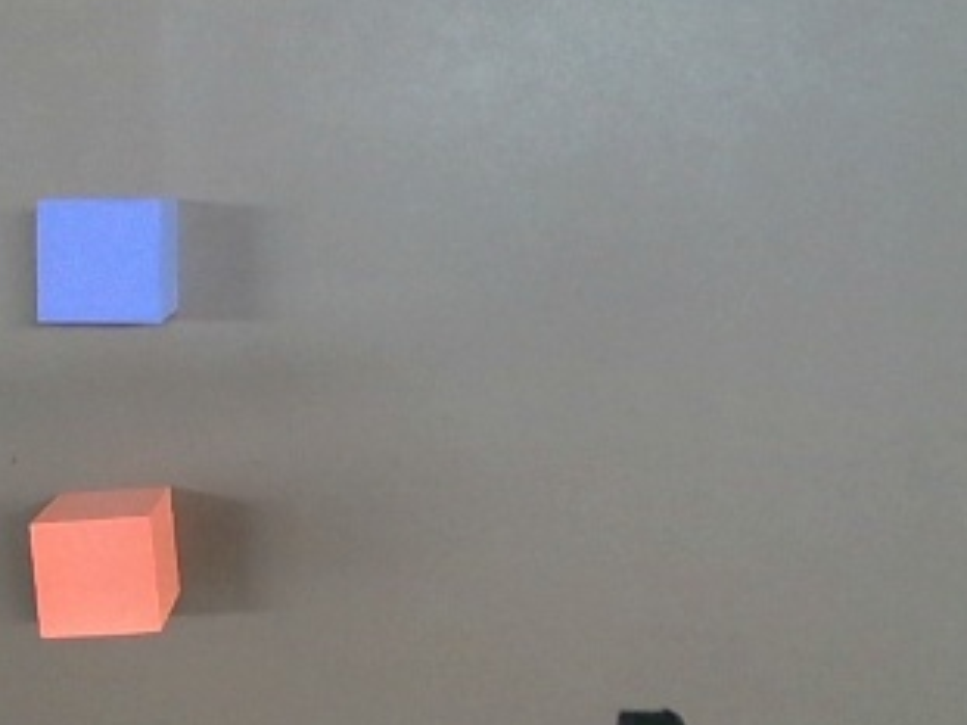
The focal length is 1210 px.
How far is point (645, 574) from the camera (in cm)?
65.7
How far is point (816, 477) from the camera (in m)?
0.648
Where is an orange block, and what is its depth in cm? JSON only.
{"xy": [104, 542], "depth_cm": 60.1}
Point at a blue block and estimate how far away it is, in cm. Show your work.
Pixel: (104, 247)
Opposite edges: (38, 261), (175, 261)
Size in the image = 175 - 38 = 137 px
Actual size ≈ 6.7 cm
Distance from the camera = focal length · actual size / size in the image = 1210 · 6.7 / 137 = 59.2 cm
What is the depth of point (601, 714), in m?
0.666
